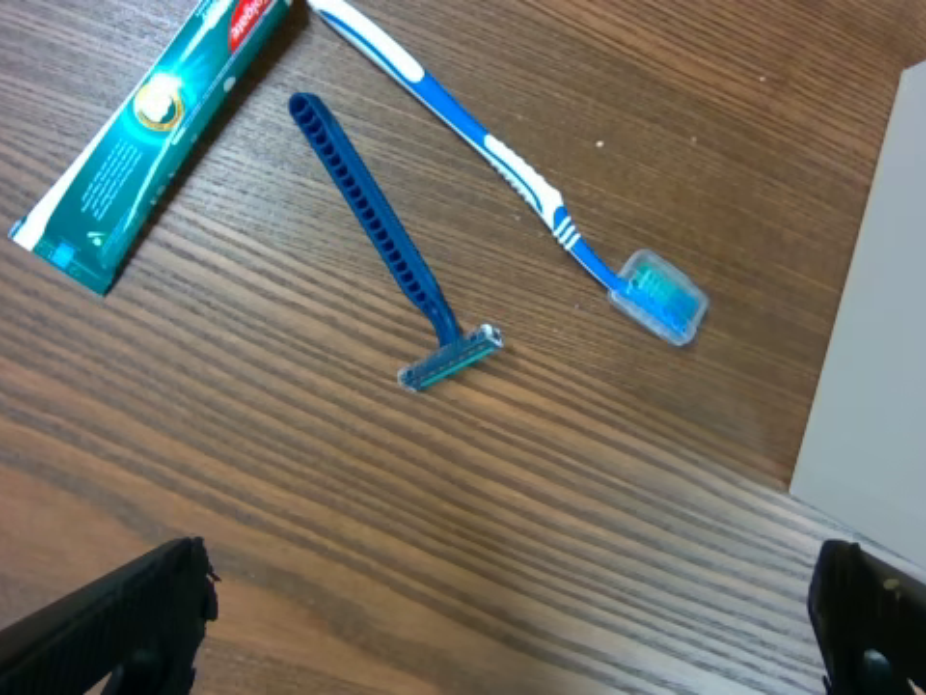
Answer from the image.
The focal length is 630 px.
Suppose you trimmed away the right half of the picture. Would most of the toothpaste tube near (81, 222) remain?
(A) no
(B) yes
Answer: (B) yes
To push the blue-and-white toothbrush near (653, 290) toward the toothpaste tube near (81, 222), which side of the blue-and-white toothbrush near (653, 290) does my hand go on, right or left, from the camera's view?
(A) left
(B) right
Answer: (B) right
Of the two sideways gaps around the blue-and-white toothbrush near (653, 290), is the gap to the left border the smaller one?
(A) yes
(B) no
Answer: (B) no
